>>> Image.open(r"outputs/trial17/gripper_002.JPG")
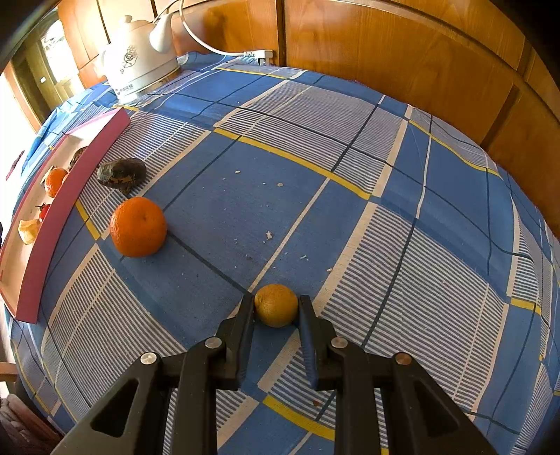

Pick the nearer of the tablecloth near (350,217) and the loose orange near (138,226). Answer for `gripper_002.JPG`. The loose orange
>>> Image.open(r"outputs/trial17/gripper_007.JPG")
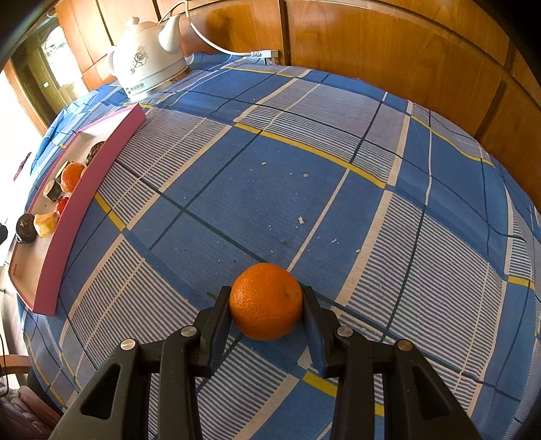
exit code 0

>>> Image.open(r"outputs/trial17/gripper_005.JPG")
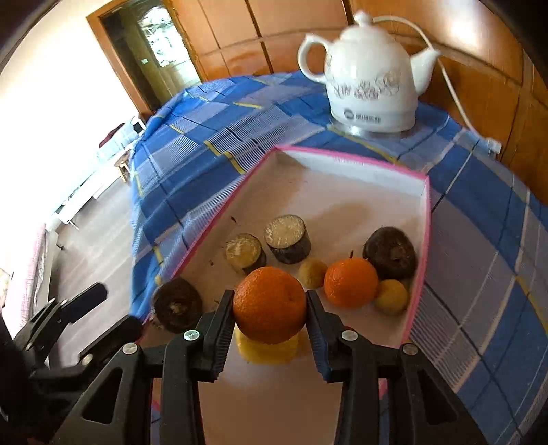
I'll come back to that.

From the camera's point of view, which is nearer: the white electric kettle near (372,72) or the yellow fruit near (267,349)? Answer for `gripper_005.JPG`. The yellow fruit
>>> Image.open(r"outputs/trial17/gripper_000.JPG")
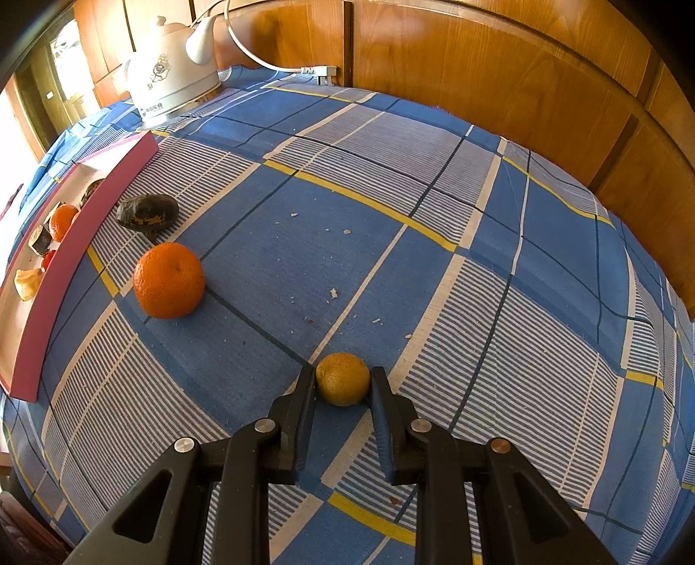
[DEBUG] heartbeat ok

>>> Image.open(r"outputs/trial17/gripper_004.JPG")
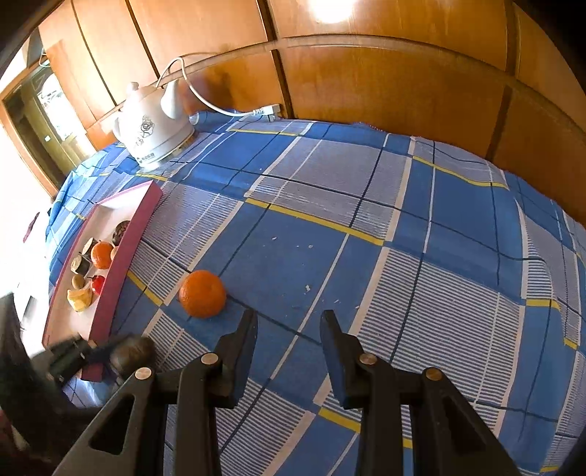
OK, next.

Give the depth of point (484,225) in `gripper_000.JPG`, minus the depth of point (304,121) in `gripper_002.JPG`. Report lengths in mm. -29 mm
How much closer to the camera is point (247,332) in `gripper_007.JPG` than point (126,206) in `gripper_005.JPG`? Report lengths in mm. 1351 mm
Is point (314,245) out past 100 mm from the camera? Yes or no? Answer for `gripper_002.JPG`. Yes
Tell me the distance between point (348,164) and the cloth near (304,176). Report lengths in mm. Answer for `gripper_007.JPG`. About 44 mm
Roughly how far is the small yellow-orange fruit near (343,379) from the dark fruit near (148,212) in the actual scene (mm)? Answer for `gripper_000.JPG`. About 158 mm
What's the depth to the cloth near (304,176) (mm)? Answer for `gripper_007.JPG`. About 164 mm
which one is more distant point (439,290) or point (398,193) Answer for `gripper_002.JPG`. Point (398,193)
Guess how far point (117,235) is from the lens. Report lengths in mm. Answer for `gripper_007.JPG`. About 153 mm
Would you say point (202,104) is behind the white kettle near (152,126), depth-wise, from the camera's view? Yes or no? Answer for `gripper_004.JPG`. Yes
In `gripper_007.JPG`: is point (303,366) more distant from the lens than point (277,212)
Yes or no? No
